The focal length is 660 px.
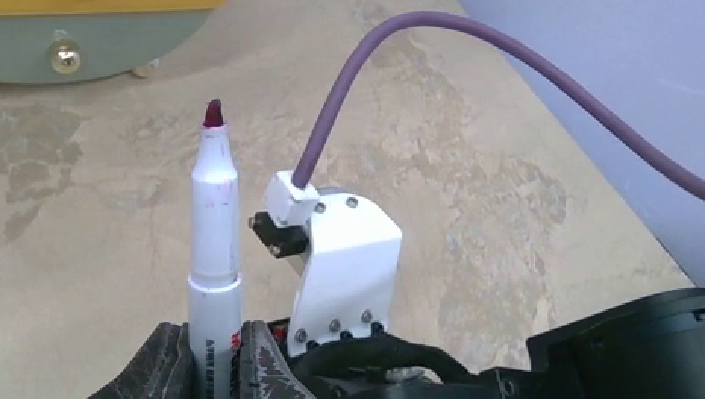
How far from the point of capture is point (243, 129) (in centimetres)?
54.2

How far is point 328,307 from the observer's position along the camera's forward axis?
29.4 cm

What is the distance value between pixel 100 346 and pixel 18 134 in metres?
0.167

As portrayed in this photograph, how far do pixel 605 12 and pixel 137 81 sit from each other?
48.8 centimetres

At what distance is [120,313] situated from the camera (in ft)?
1.356

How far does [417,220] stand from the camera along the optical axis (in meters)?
0.585

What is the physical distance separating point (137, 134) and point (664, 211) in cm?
57.2

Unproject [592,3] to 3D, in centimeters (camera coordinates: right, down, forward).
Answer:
(24.4, -20.2, 73.0)

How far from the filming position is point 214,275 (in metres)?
0.113

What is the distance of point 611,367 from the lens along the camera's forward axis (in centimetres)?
20.0

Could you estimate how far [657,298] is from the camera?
20.1 centimetres

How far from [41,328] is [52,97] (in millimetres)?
182

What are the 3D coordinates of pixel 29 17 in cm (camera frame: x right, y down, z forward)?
(-20.2, -11.4, 38.6)

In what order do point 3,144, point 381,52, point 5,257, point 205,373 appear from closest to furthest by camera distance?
1. point 205,373
2. point 5,257
3. point 3,144
4. point 381,52

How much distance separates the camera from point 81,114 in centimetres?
47.3

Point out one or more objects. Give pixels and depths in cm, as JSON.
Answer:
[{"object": "uncapped pen", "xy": [214, 243], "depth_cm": 11.1}]

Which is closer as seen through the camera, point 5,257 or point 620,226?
point 5,257

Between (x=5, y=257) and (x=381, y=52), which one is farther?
(x=381, y=52)
